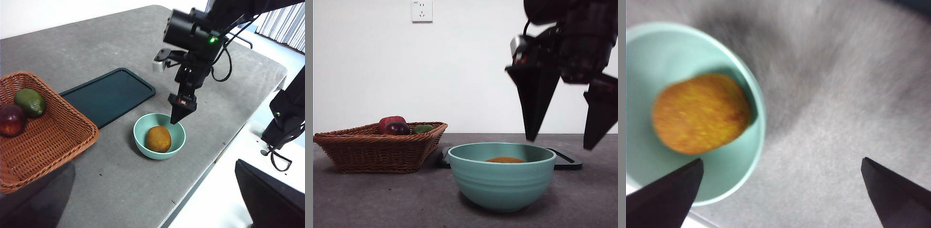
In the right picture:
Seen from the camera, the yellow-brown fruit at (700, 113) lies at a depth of 14.5 cm.
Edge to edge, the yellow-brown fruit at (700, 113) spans 6.8 cm.
